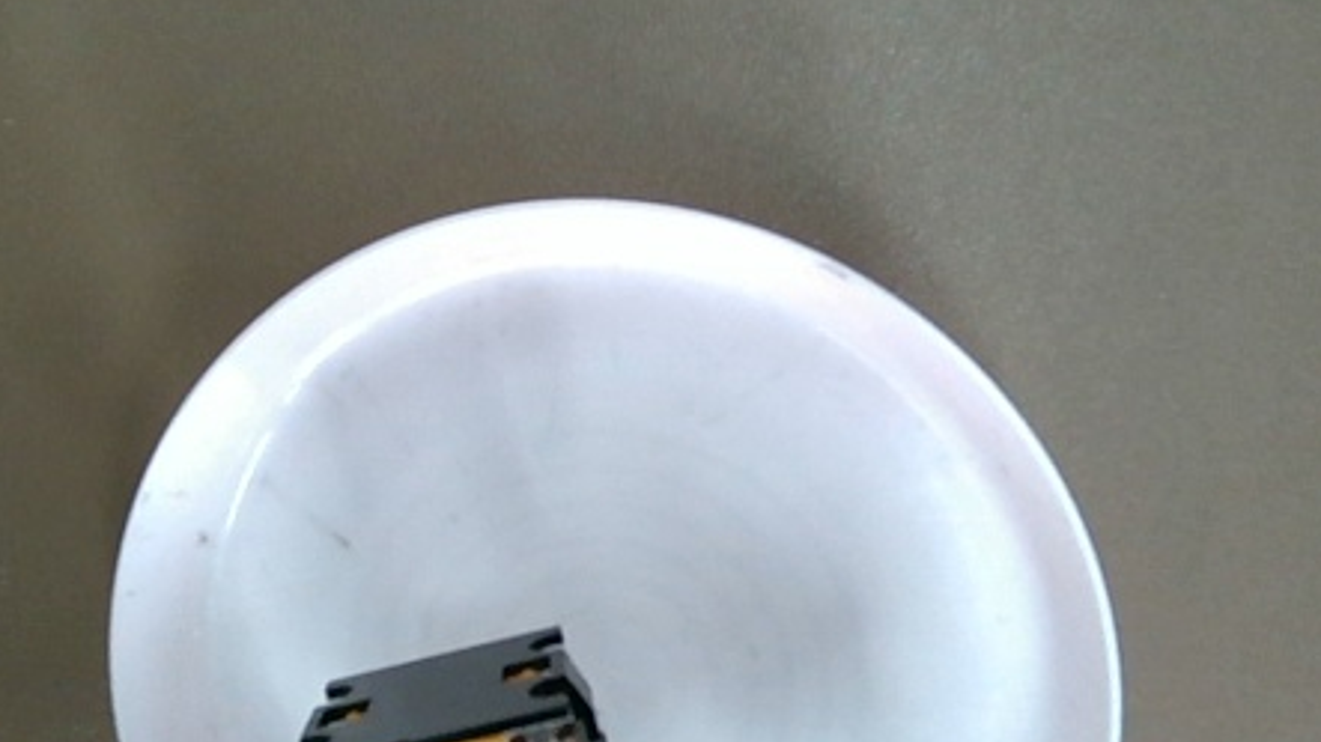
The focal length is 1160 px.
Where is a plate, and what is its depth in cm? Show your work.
Pixel: (654, 430)
Edge pixels: (127, 535), (1118, 667)
Span in the image = √((1118 - 127)² + (667 - 535)²) = 1000 px
Actual span ≈ 18.0 cm
Depth = focal length × actual span / span in the image = 1160 × 18.0 / 1000 = 20.9 cm
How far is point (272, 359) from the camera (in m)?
0.209
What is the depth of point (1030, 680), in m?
0.207
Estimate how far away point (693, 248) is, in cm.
19.5
